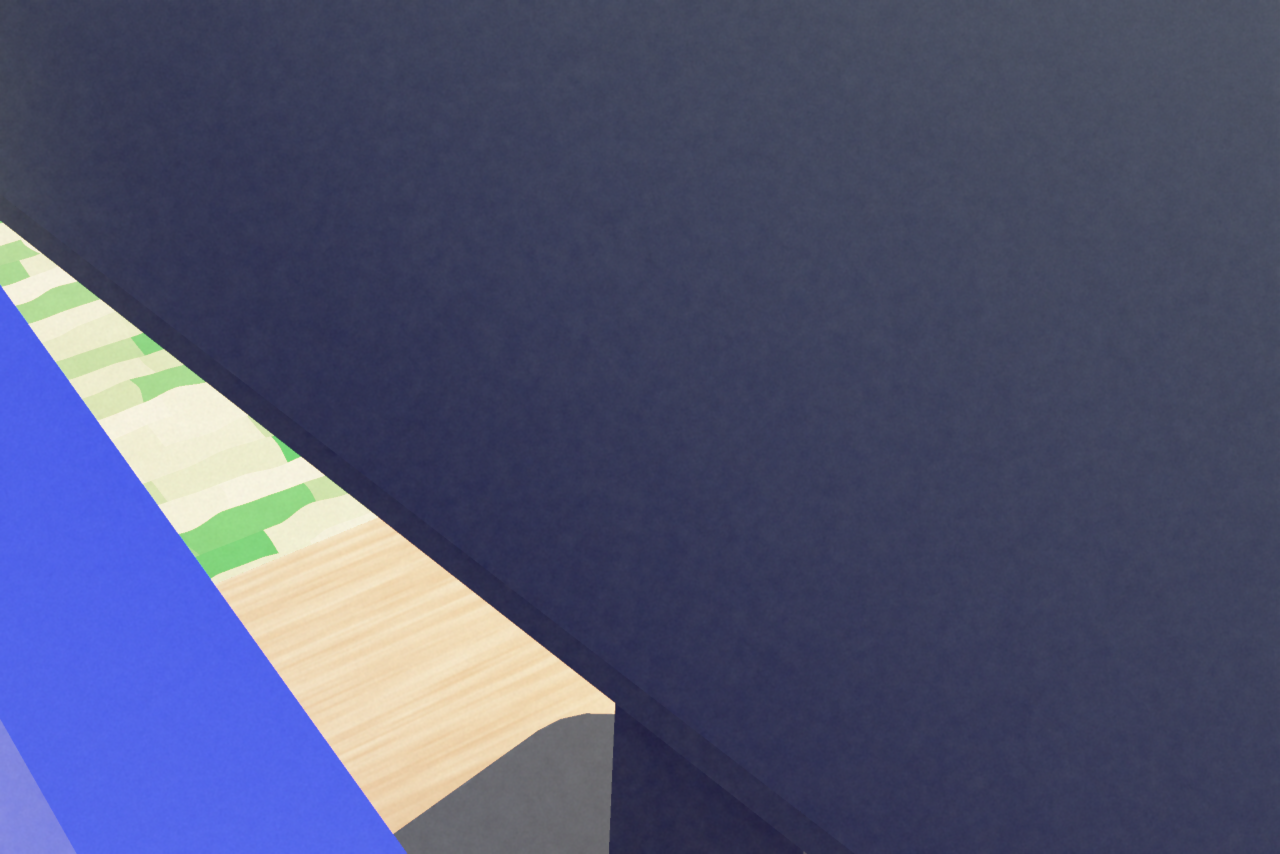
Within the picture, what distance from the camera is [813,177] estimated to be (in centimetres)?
30.4

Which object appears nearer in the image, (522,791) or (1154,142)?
(1154,142)

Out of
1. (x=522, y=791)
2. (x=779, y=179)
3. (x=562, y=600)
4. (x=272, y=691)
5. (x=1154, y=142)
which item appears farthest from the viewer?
(x=522, y=791)

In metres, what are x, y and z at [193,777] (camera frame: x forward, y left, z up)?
(0.151, 0.033, -0.026)

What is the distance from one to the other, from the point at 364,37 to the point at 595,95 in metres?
0.06

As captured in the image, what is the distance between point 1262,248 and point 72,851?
167 mm

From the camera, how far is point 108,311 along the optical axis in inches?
87.88

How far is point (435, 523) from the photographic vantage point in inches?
17.37

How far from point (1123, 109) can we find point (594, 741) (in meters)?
0.36

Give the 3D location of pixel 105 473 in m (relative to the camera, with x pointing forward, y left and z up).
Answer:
(0.176, 0.047, -0.004)

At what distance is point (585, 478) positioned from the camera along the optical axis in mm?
389

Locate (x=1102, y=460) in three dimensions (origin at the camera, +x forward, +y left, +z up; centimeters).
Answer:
(28.7, -6.6, -0.5)

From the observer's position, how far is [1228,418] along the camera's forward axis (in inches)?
10.51

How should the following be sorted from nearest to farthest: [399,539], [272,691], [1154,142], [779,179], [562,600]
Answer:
[272,691]
[1154,142]
[779,179]
[562,600]
[399,539]

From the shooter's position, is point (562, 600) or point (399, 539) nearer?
point (562, 600)

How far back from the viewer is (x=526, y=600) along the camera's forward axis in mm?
428

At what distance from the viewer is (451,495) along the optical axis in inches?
16.94

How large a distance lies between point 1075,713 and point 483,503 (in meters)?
0.15

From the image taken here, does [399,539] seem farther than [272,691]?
Yes

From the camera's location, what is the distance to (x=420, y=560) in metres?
0.66

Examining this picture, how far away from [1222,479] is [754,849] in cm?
18.2

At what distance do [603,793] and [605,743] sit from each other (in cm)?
1.8

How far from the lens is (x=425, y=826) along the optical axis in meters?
0.56
